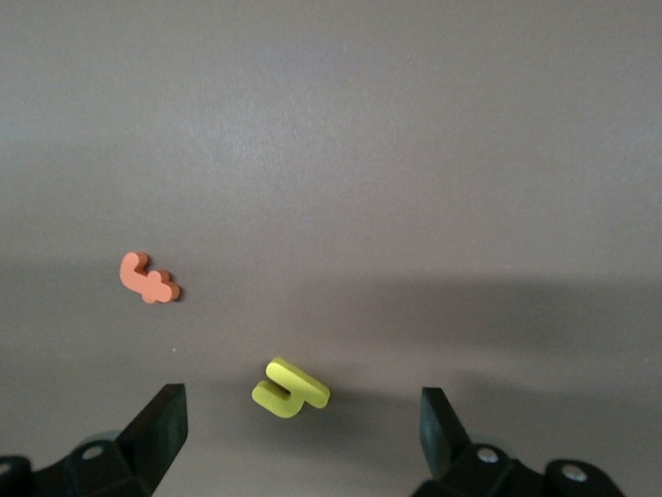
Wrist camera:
> What's the 3D distance pixel column 191, row 80 to pixel column 202, row 372?
14.7 centimeters.
> i need the depth for pixel column 497, row 434
18.9 centimeters.
> Check which of pixel column 469, row 477 and pixel column 24, row 319 is farther from the camera.
Pixel column 24, row 319.
> At what distance from the camera does pixel column 191, row 80 appear?
19.6 centimeters.
> What's the range from the camera to pixel column 126, row 408?
21.5 centimeters.
